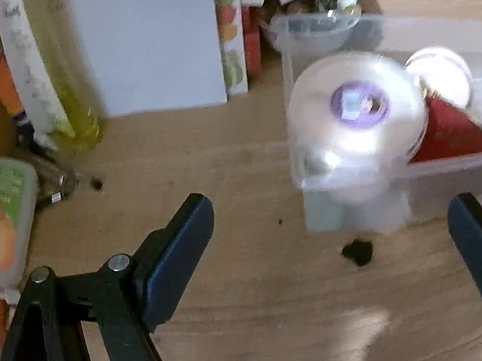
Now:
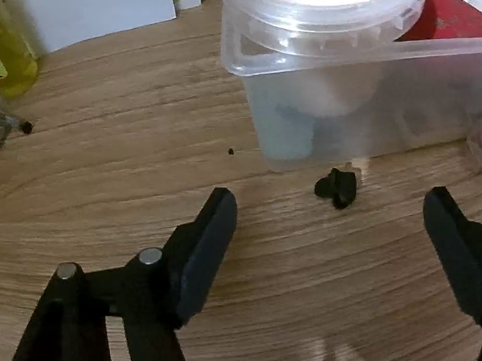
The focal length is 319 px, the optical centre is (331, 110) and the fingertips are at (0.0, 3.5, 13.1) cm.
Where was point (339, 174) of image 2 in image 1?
[359, 243]
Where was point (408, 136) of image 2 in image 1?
[412, 216]
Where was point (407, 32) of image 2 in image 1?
[412, 158]
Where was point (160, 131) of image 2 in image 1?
[220, 202]
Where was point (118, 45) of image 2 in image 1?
[175, 120]
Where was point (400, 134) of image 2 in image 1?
[406, 215]
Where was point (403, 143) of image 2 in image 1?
[408, 220]
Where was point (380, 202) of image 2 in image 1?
[390, 261]
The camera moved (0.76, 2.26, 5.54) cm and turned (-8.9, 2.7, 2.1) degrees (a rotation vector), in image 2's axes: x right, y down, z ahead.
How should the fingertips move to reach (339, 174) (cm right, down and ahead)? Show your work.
Match in image 1: (359, 243)
Lens distortion: too large to triangulate
Depth ≈ 13.9 cm
Right of the camera = (x - centre x) * depth / focal length = (339 - 331) * 13.9 / 319 = 0.3 cm
Down from the camera = (y - centre y) * depth / focal length = (174 - 110) * 13.9 / 319 = 2.8 cm
Offset = (right, down, depth) - fingertips = (0.3, 2.8, 13.9) - (0.0, 3.5, 13.1) = (0.3, -0.7, 0.8) cm
Is that point where the fingertips would close? maybe
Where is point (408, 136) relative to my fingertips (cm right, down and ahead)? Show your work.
Match in image 1: (412, 216)
Lens distortion: too large to triangulate
Depth ≈ 14.6 cm
Right of the camera = (x - centre x) * depth / focal length = (408 - 331) * 14.6 / 319 = 3.5 cm
Down from the camera = (y - centre y) * depth / focal length = (136 - 110) * 14.6 / 319 = 1.2 cm
Offset = (right, down, depth) - fingertips = (3.5, 1.2, 14.6) - (0.0, 3.5, 13.1) = (3.5, -2.3, 1.5) cm
Is that point where the fingertips would close? no
